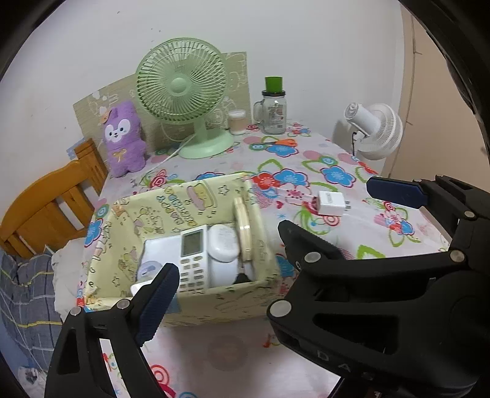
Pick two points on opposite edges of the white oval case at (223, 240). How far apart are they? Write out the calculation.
Actual span ≈ 5.2 cm
Edge pixels: (223, 224), (223, 262)
Apparent span = 262 − 224 = 38 px
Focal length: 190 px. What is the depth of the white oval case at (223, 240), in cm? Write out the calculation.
Depth = focal length × actual span ÷ apparent span = 190 × 5.2 ÷ 38 = 26.0 cm
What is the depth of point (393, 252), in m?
0.234
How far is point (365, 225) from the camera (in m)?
0.280
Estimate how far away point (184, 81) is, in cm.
29.9
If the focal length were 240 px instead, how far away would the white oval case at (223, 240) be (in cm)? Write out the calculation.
Depth = focal length × actual span ÷ apparent span = 240 × 5.2 ÷ 38 = 32.8 cm
